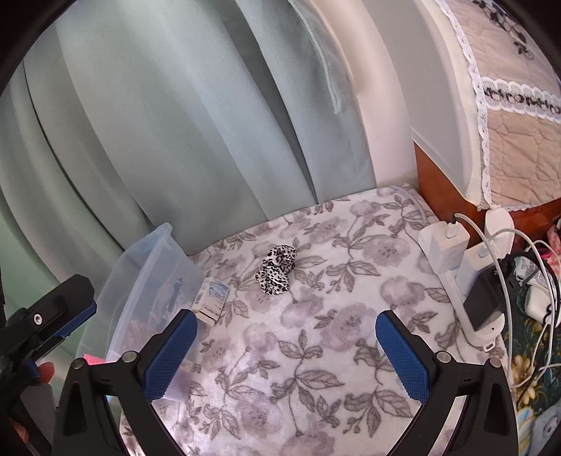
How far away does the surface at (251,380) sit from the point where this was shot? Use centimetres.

Around 25.6 centimetres

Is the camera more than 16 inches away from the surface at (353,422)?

No

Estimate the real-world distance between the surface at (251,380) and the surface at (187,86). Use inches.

Around 18.0 inches

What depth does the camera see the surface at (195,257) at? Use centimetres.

Around 55.0 centimetres

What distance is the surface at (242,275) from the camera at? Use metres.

Around 0.416 metres

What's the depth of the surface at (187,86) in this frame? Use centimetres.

Around 25.0 centimetres

